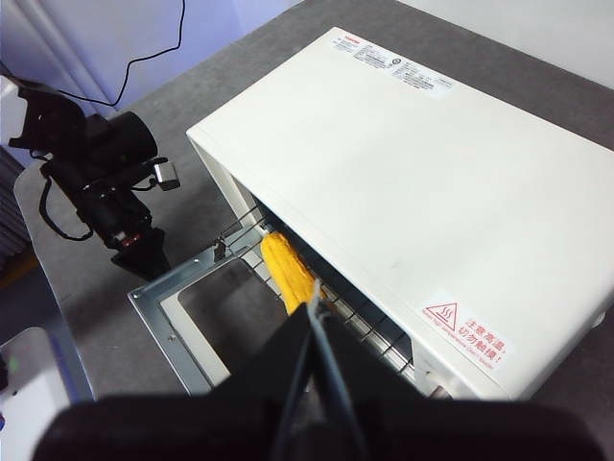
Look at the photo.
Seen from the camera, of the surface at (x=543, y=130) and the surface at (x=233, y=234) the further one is the surface at (x=233, y=234).
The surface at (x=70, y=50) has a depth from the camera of 117.5 cm.
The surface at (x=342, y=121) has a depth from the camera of 38.5 cm.
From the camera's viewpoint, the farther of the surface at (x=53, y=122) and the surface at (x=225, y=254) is the surface at (x=225, y=254).
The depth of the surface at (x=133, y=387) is 50.0 cm.
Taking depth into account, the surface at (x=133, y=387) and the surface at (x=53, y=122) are 29.9 cm apart.
